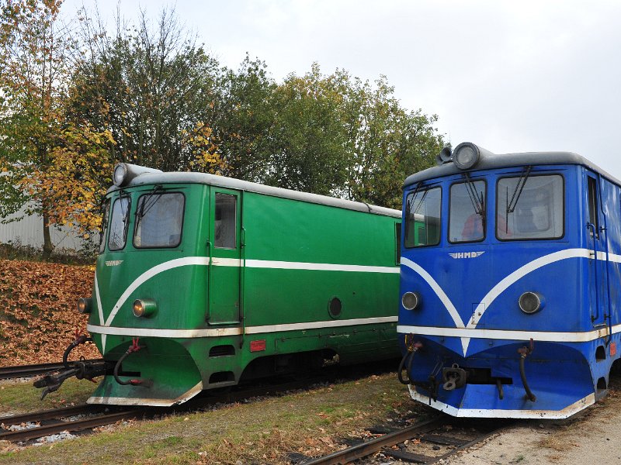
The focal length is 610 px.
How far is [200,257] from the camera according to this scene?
8.05 m

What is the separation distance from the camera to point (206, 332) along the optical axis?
801cm

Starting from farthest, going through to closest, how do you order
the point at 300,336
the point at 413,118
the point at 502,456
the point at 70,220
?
the point at 413,118
the point at 70,220
the point at 300,336
the point at 502,456

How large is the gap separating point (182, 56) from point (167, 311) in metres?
12.9

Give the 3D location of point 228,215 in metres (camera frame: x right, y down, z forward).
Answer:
(-1.15, -0.23, 8.59)

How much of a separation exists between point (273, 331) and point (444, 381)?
9.37 ft

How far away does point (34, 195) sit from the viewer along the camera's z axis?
16891mm

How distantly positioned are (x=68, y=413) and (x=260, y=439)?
131 inches

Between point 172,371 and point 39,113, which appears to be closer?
point 172,371

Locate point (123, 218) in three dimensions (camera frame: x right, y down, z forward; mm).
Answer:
(-2642, -203, 8684)

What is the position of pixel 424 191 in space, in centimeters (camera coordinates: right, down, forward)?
(154, -55, 819)

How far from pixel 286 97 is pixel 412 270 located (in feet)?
58.3

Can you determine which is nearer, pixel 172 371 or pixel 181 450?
pixel 181 450

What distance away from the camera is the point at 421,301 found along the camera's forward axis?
776cm

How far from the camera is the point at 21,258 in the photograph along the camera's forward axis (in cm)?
1938

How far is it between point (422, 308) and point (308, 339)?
8.54ft

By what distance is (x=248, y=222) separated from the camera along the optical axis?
8.81 metres

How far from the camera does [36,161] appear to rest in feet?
59.6

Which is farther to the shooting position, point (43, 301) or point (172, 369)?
point (43, 301)

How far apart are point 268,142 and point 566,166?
15816 millimetres

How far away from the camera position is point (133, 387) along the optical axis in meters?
8.24

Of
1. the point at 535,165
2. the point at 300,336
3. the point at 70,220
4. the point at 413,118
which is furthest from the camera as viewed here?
the point at 413,118

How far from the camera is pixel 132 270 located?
8275 millimetres
